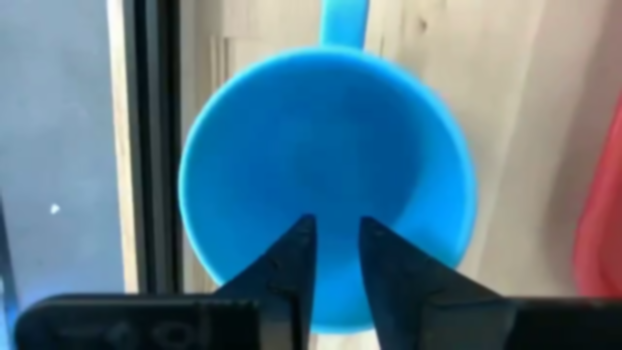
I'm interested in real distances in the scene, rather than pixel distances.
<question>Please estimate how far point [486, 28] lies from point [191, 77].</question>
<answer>About 16.0 centimeters</answer>
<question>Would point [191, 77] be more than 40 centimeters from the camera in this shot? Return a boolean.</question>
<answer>False</answer>
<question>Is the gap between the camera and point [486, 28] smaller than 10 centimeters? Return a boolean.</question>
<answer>False</answer>
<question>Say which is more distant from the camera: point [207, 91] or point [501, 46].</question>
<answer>Point [207, 91]</answer>
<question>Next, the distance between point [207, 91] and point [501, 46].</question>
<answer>About 15.8 centimeters</answer>
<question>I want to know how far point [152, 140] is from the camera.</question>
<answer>About 18.4 centimeters</answer>
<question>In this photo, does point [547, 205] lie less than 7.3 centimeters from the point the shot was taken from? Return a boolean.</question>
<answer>False</answer>
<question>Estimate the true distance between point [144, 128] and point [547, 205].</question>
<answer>About 23.1 centimeters</answer>
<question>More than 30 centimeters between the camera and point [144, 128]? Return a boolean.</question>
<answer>False</answer>
